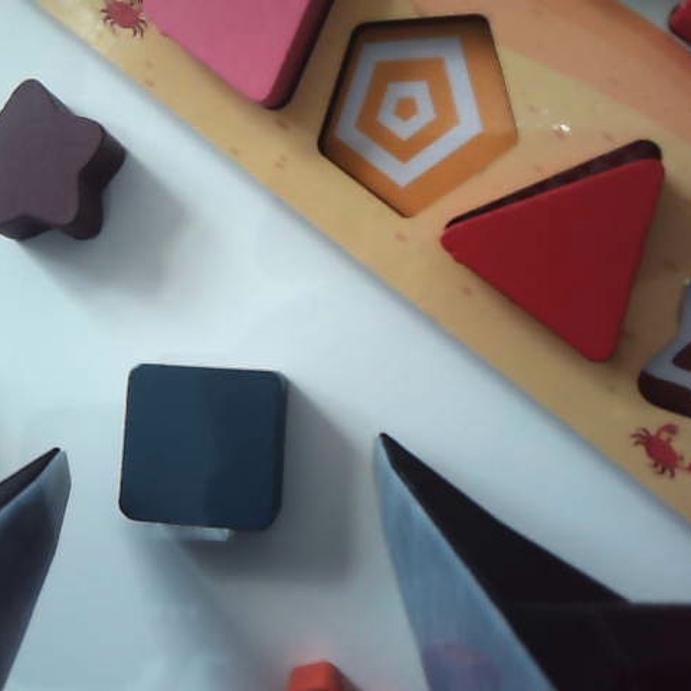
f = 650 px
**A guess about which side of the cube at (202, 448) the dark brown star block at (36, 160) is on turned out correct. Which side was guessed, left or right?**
Left

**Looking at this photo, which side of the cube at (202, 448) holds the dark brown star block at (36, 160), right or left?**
Left

